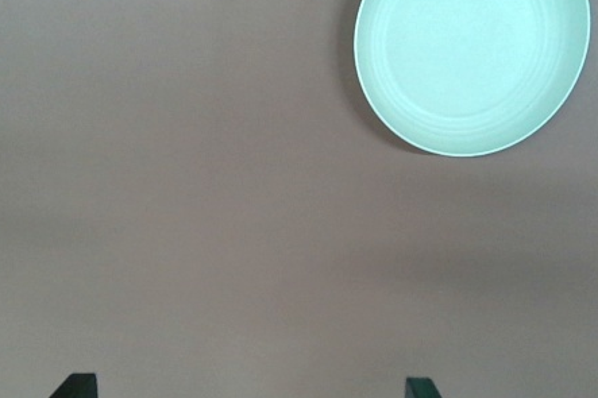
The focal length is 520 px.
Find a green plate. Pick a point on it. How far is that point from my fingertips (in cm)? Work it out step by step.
Where the fingertips would meet: pixel (256, 387), depth ~ 16.4 cm
Green plate: pixel (471, 34), depth ~ 51.9 cm
Forward = object depth - fingertip depth = 51.9 - 16.4 = 35.5 cm
Right of the fingertips ~ 19.1 cm
Down from the fingertips ~ -22.3 cm
Distance = sqrt(forward**2 + right**2 + down**2) = sqrt(35.5**2 + 19.1**2 + (-22.3)**2) = 46.1 cm
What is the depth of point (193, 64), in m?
0.533
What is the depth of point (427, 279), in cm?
60.1
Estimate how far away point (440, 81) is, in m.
0.532
